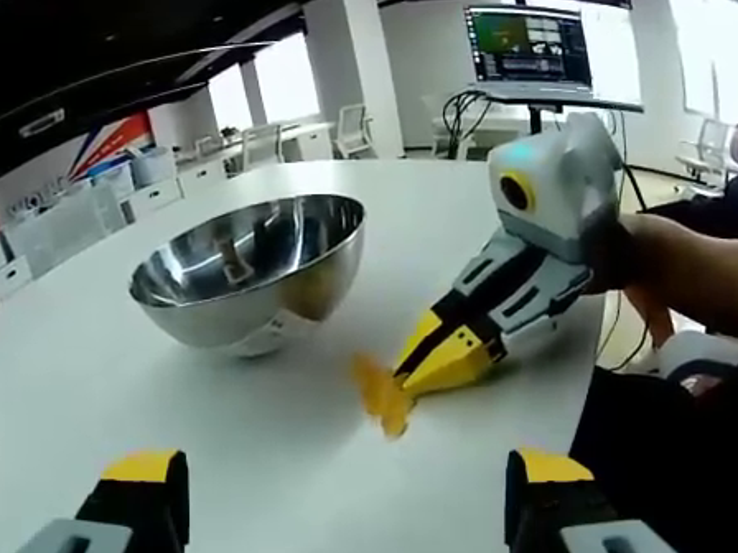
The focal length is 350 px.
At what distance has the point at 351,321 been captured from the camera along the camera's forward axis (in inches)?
11.70

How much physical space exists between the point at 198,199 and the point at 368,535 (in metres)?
1.05

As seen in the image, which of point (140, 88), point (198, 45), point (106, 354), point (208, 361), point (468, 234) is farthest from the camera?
point (140, 88)

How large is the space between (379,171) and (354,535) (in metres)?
0.79

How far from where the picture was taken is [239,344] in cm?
21.0

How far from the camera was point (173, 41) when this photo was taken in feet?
11.70

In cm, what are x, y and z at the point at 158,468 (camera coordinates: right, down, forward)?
(-6.2, 5.7, 7.9)

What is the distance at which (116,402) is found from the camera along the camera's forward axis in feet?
0.77

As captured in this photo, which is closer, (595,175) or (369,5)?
(595,175)

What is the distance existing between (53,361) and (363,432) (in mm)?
421

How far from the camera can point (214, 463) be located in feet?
0.59

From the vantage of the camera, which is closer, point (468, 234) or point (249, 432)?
point (249, 432)

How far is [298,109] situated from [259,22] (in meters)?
1.58

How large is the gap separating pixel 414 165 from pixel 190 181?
198.5 cm

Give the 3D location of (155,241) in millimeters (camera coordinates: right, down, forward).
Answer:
(-470, -83, 667)

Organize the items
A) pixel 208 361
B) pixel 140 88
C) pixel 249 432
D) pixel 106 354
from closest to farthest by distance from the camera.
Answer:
pixel 249 432, pixel 208 361, pixel 106 354, pixel 140 88

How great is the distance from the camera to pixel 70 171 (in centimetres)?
472.9

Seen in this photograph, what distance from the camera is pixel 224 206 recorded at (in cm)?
79.9

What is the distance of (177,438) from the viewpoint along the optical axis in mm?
199

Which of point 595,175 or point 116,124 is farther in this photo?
point 116,124

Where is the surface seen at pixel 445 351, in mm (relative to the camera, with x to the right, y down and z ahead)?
(45, 44, 199)

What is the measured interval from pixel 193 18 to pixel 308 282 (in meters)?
4.93

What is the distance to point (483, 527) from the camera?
12.8 centimetres
